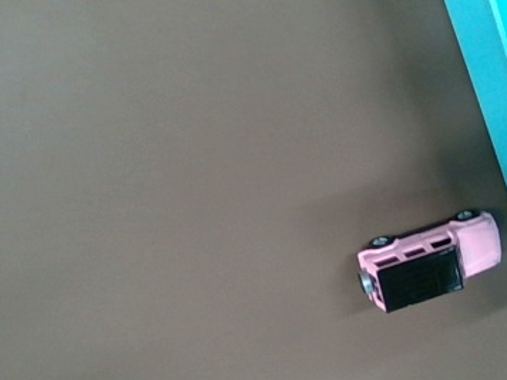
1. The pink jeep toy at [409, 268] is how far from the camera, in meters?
About 0.456m from the camera.
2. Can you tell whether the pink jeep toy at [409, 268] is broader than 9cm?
No
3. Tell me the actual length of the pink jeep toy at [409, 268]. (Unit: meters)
About 0.125m.
